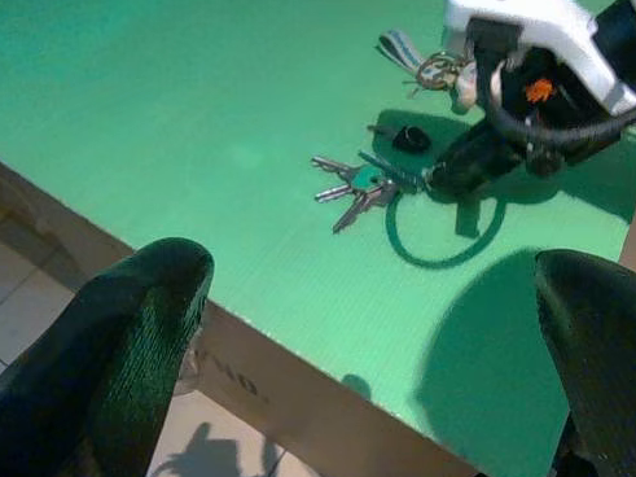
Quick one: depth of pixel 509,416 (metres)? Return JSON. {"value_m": 0.242}
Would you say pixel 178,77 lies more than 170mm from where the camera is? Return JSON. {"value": true}
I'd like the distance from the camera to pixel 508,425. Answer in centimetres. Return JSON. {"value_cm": 24.0}
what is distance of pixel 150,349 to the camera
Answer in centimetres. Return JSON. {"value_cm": 7.6}
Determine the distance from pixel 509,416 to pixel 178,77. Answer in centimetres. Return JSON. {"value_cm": 29.4}
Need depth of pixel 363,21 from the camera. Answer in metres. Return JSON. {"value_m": 0.402}
